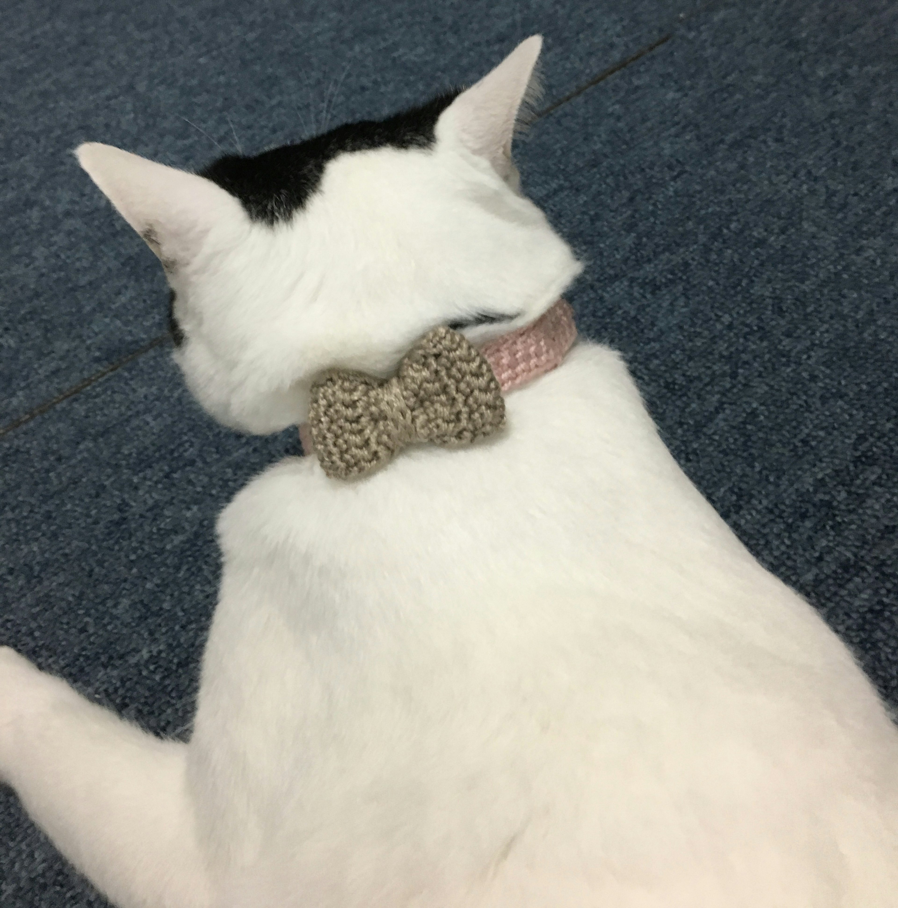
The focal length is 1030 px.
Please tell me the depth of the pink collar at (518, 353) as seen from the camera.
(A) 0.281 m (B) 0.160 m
A

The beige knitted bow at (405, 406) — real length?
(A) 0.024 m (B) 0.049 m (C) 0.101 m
B

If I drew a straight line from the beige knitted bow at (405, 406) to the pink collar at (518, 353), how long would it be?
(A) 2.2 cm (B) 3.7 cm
B

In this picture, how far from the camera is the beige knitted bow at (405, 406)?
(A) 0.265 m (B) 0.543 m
A

